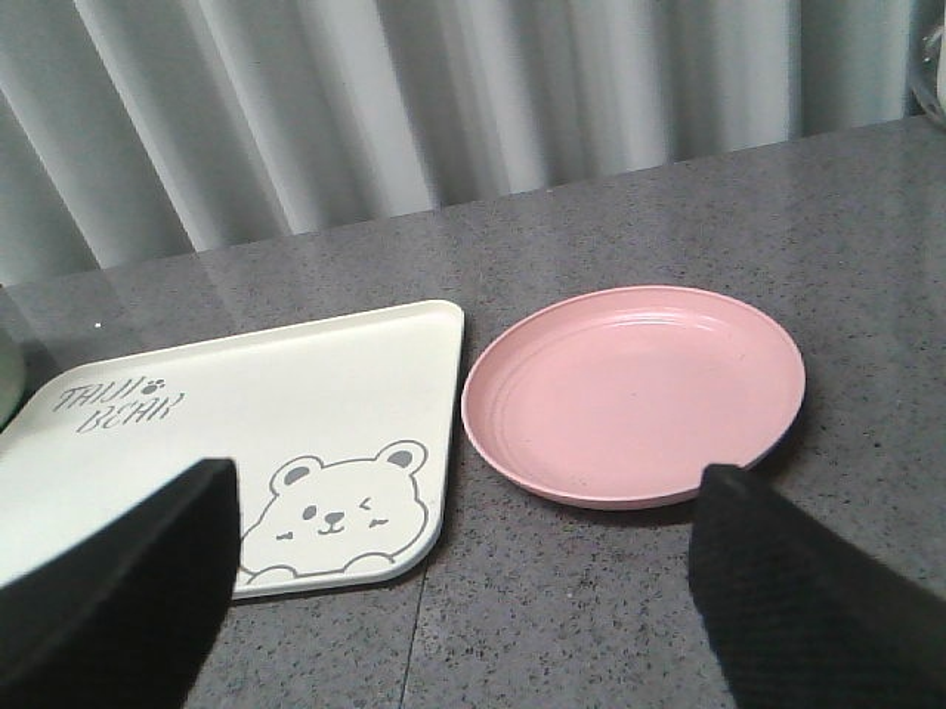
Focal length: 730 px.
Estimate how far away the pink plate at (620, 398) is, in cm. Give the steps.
Physical size ≈ 18.9 cm
Endpoints: (463, 398), (801, 398)
Size in the image = 801 − 463 = 338 px
Distance from the camera = focal length × physical size / size in the image = 730 × 18.9 / 338 = 40.8 cm
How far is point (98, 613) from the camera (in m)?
0.077
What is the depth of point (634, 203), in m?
0.687
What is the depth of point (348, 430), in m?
0.490
